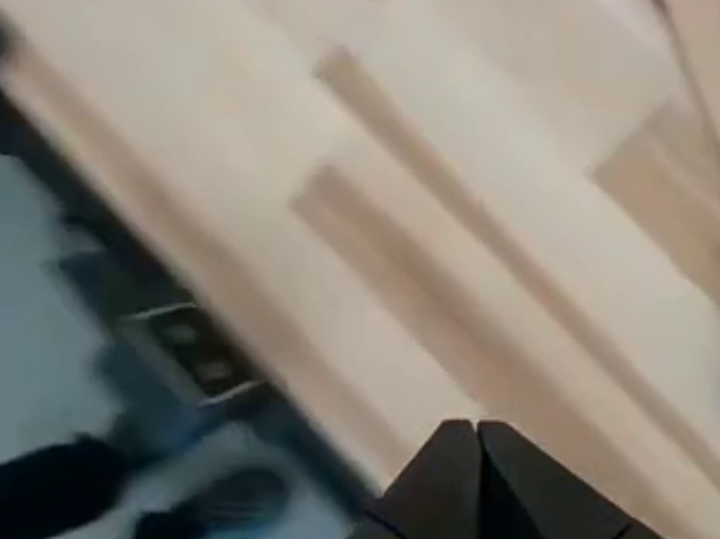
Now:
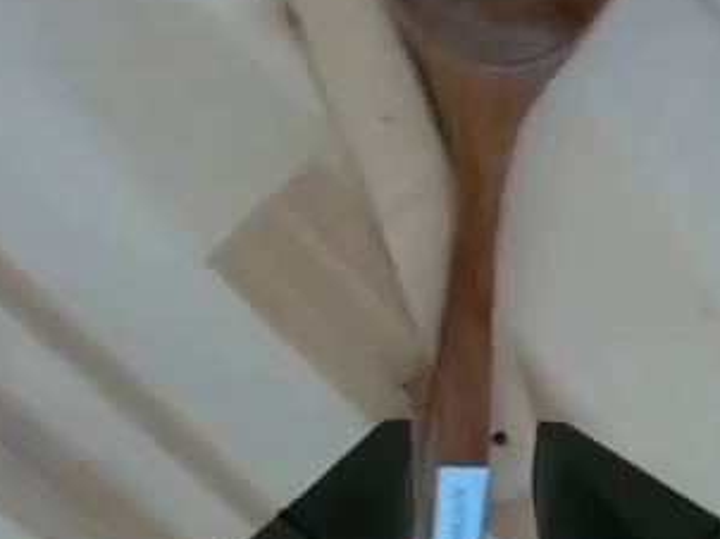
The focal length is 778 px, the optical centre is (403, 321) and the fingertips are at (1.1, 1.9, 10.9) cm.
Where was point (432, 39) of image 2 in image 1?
out of view
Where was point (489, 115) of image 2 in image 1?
out of view
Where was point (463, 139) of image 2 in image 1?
out of view
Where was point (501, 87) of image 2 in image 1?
out of view
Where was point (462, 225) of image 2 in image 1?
out of view
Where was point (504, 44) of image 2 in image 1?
out of view
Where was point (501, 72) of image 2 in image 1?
out of view
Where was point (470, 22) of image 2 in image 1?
out of view
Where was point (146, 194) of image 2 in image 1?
[549, 129]
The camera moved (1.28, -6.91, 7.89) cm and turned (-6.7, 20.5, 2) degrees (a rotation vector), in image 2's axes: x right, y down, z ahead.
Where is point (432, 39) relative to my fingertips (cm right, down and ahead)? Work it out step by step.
Match in image 1: out of view, so can't triangulate
Estimated depth ≈ 16.7 cm
Right of the camera = (x - centre x) · depth / focal length = (432 - 403) · 16.7 / 778 = 0.6 cm
Down from the camera = (y - centre y) · depth / focal length = (39 - 321) · 16.7 / 778 = -6.1 cm
Offset = (right, down, depth) - fingertips = (0.6, -6.1, 16.7) - (1.1, 1.9, 10.9) = (-0.5, -8.0, 5.8) cm
If I closed now, would that point be between the fingertips? no
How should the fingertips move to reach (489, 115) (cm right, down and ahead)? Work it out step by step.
Match in image 1: out of view, so can't triangulate
Estimated depth ≈ 17.6 cm
Right of the camera = (x - centre x) · depth / focal length = (489 - 403) · 17.6 / 778 = 1.9 cm
Down from the camera = (y - centre y) · depth / focal length = (115 - 321) · 17.6 / 778 = -4.7 cm
Offset = (right, down, depth) - fingertips = (1.9, -4.7, 17.6) - (1.1, 1.9, 10.9) = (0.8, -6.6, 6.7) cm
If I closed now, would that point be between the fingertips? no
